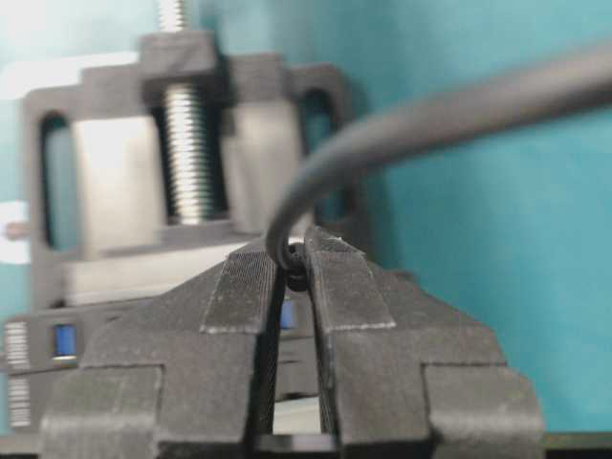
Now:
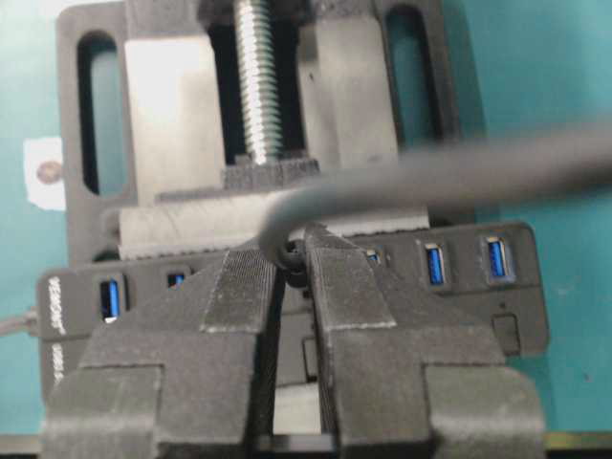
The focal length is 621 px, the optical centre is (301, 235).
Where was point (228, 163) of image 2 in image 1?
[164, 224]
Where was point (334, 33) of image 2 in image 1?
[255, 114]
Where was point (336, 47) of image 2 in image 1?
[257, 125]
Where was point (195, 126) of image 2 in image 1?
[138, 192]
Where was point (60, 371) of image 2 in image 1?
[25, 400]
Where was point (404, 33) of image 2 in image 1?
[314, 114]
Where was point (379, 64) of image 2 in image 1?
[293, 139]
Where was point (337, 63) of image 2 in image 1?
[258, 139]
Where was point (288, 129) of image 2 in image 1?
[219, 192]
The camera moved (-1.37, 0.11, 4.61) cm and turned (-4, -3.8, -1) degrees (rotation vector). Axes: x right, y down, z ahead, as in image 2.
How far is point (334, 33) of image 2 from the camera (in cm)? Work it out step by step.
Match in image 1: (255, 114)
Lens distortion: small
Corrected for the turn = (255, 114) rotated by (4, 3.8, 1) degrees = (298, 68)
Shift in x = 298 - 334 = -36 px
Pixels from centre = 298 - 301 = -3 px
Depth = (focal length · move right - pixels from centre · move ahead) / shift = (621 · (-1.37) - (-3) · 4.61) / (-36) = (-850.77 - (-13.83)) / (-36) = -836.94 / (-36) = 23.2 cm
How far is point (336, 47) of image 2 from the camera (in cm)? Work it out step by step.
Match in image 1: (257, 125)
Lens distortion: small
Corrected for the turn = (257, 125) rotated by (4, 3.8, 1) degrees = (300, 80)
Shift in x = 300 - 336 = -36 px
Pixels from centre = 300 - 301 = -1 px
Depth = (focal length · move right - pixels from centre · move ahead) / shift = (621 · (-1.37) - (-1) · 4.61) / (-36) = (-850.77 - (-4.61)) / (-36) = -846.16 / (-36) = 23.5 cm
